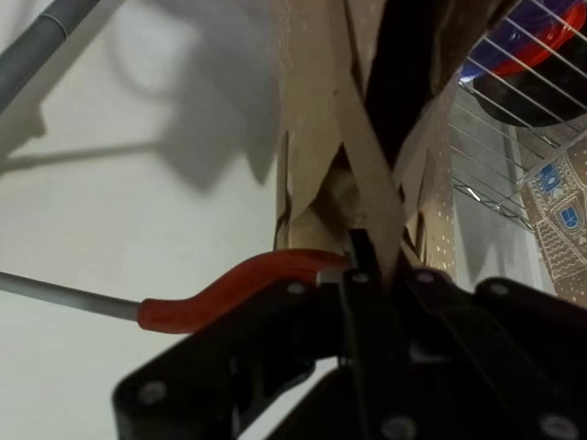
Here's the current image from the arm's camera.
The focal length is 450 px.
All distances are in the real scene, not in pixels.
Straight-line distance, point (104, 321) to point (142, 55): 385 millimeters.
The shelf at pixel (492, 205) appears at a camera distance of 761 millimeters.
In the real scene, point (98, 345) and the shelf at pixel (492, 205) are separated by 635 millimeters, point to point.
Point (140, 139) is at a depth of 589 millimeters.
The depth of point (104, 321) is 474 millimeters.
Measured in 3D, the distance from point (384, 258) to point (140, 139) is 517 millimeters.
